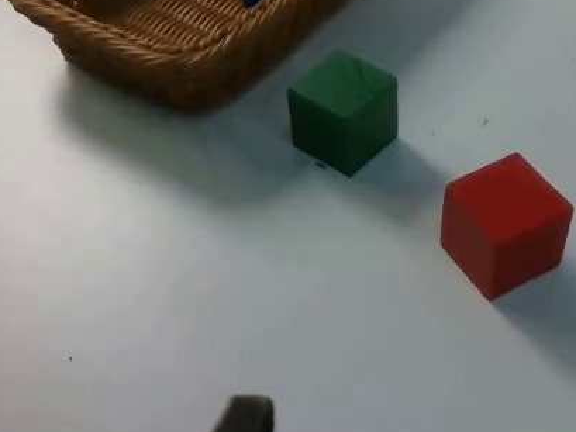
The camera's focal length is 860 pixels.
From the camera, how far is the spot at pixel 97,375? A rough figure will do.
46 cm
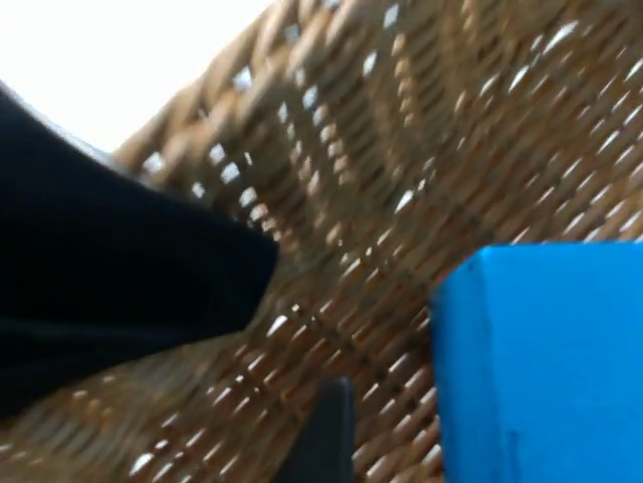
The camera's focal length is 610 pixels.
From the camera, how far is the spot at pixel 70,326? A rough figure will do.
8 cm
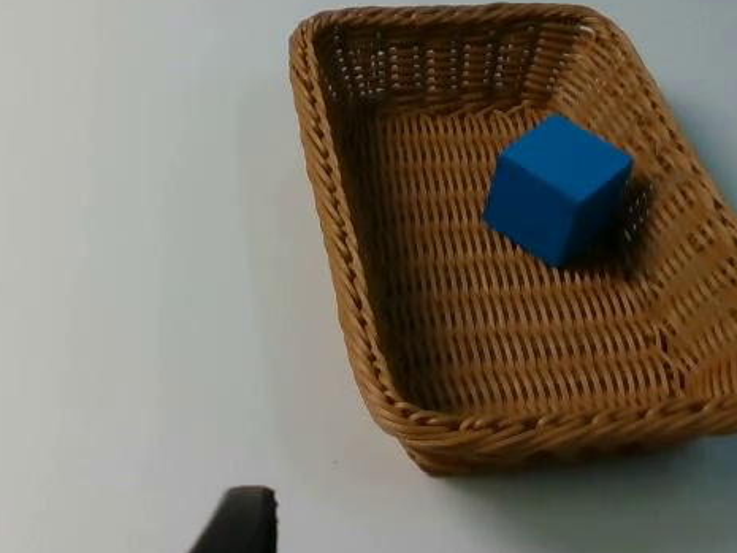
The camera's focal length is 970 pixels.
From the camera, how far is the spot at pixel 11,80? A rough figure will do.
61 cm
